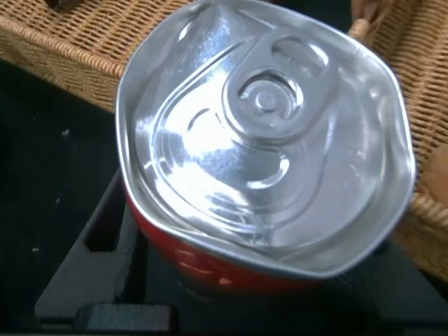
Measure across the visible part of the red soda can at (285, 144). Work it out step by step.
Real size ≈ 8.1 cm
Edges: (117, 149), (410, 141)
Apparent size = sqrt((410 - 117)^2 + (149 - 141)^2) = 293 px
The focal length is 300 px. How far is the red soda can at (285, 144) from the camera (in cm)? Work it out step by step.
Depth = focal length * real size / apparent size = 300 * 8.1 / 293 = 8.3 cm
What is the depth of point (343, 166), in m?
0.084
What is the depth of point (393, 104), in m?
0.087
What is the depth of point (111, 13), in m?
0.277
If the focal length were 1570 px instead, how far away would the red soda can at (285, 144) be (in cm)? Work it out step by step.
Depth = focal length * real size / apparent size = 1570 * 8.1 / 293 = 43.4 cm
